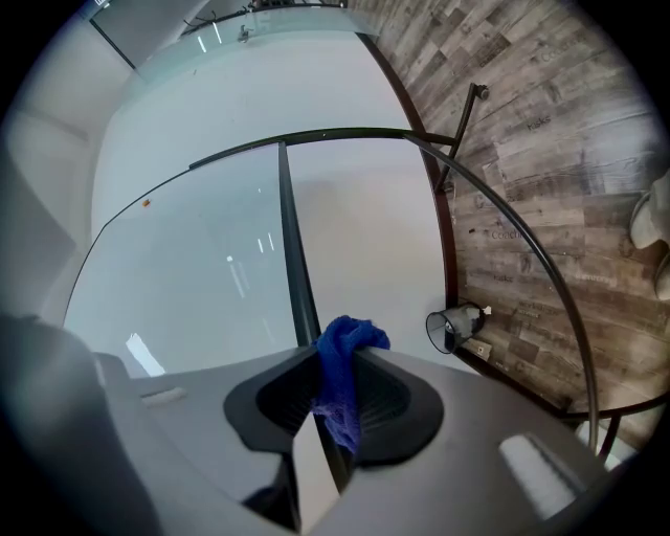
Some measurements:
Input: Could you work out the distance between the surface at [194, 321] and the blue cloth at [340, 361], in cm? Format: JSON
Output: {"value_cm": 15.7}
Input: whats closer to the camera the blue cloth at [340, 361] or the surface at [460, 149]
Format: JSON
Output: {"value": "blue cloth at [340, 361]"}
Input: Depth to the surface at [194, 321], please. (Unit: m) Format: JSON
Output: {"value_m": 0.131}
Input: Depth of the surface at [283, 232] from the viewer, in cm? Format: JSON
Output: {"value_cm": 18.3}
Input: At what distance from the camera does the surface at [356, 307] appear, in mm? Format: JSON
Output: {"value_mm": 734}
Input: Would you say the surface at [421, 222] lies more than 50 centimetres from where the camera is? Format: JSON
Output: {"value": true}
